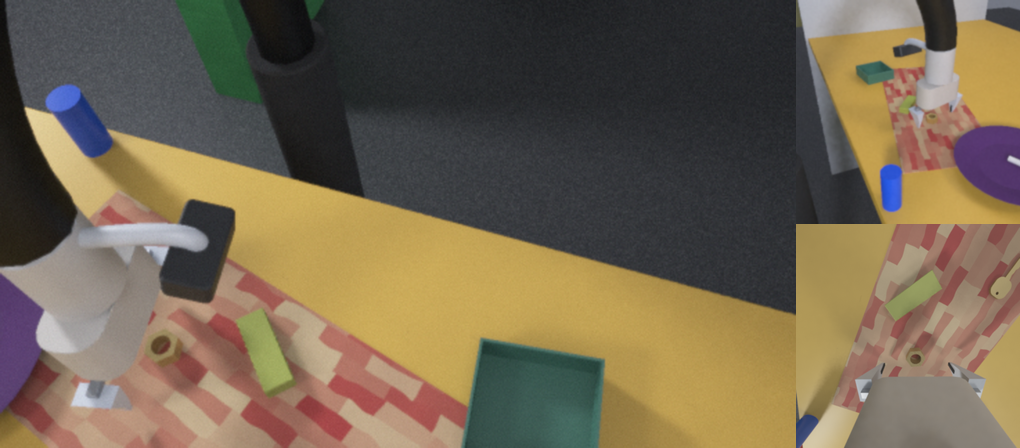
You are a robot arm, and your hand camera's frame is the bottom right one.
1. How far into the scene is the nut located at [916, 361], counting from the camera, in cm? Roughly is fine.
16 cm
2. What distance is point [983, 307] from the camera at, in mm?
141 mm
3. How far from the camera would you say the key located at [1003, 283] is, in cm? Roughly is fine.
13 cm
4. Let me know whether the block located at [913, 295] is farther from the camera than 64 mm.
Yes
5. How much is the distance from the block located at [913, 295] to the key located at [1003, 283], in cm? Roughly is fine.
12 cm
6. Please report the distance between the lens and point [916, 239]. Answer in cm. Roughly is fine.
12 cm
